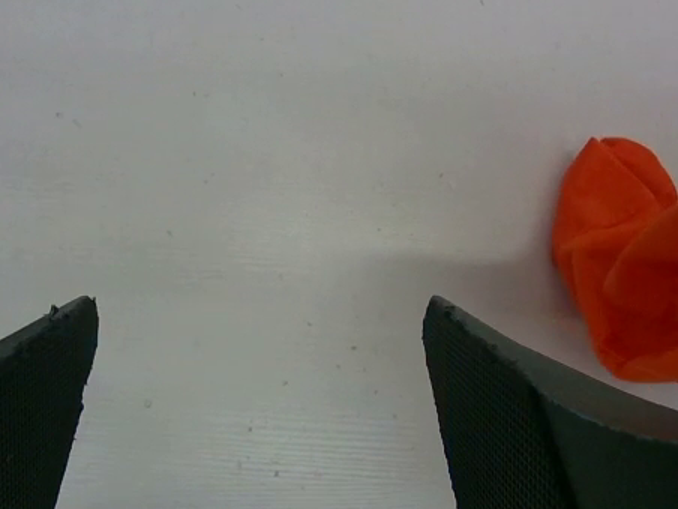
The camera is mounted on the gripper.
To be level with the orange cloth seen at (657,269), the gripper must still advance 0.120 m.
Centering the tool tip on the orange cloth calls for a sideways translation of 0.213 m to the right.
